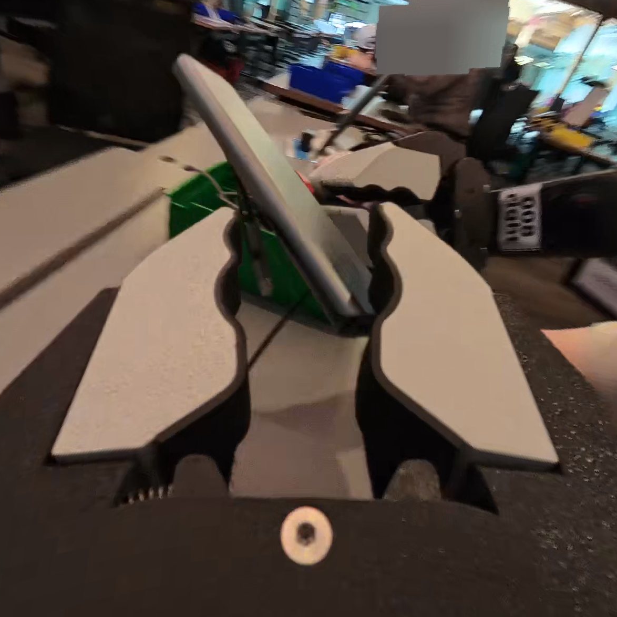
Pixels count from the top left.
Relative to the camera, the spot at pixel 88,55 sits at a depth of 1.37 m.
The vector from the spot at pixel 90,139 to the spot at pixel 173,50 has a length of 0.45 m.
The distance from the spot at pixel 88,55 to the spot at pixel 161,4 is 0.32 m.
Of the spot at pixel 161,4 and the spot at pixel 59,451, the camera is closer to the spot at pixel 59,451.
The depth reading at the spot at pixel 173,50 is 1.44 m.
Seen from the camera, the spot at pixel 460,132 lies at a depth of 2.00 m.
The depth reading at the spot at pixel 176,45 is 1.43 m.
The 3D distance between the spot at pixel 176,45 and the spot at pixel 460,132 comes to 1.38 m.
